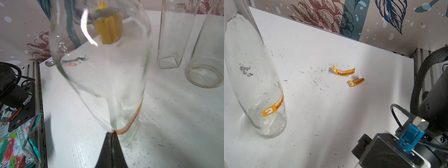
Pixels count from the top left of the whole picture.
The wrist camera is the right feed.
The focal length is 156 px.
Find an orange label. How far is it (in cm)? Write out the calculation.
Location: (273, 107)
Edges: (263, 116), (283, 97)
Apparent size = sqrt((283 - 263)**2 + (116 - 97)**2) = 28 px
True size ~ 4.6 cm
Distance = focal length * true size / apparent size = 156 * 4.6 / 28 = 25.6 cm
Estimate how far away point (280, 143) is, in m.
0.345
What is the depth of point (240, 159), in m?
0.319
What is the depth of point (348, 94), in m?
0.437
